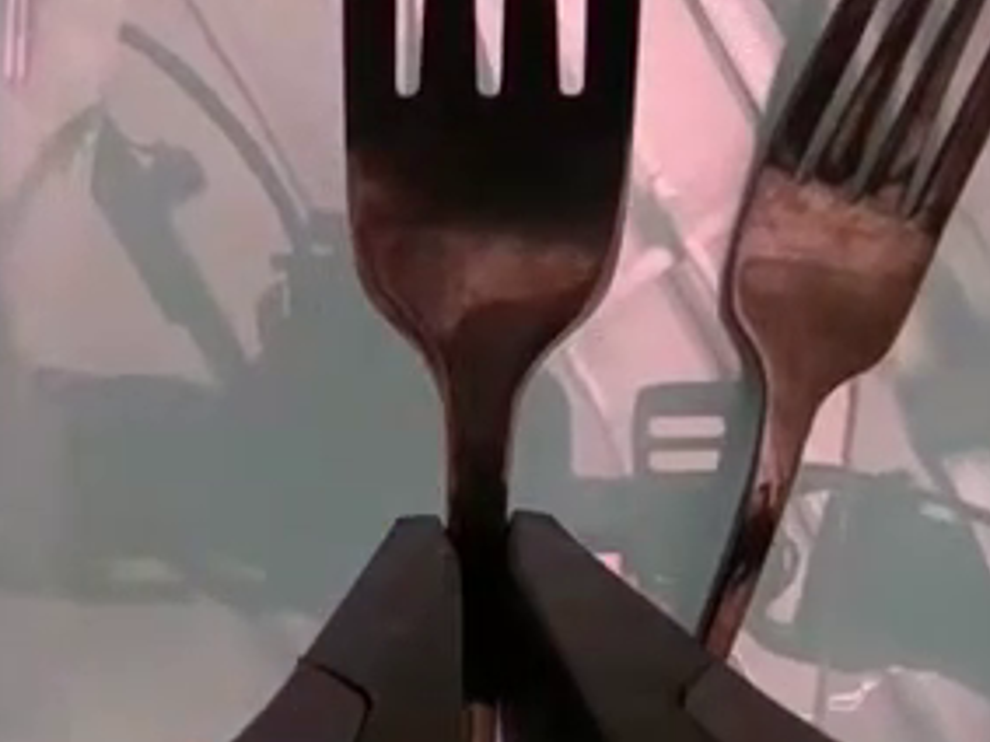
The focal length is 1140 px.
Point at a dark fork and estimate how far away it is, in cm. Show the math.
Location: (858, 183)
Edge pixels: (749, 187), (923, 267)
Apparent size = sqrt((923 - 749)^2 + (267 - 187)^2) = 192 px
Actual size ≈ 2.5 cm
Depth = focal length * actual size / apparent size = 1140 * 2.5 / 192 = 14.8 cm
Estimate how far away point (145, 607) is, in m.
0.164
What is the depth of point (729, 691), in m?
0.069
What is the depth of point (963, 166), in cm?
14.9
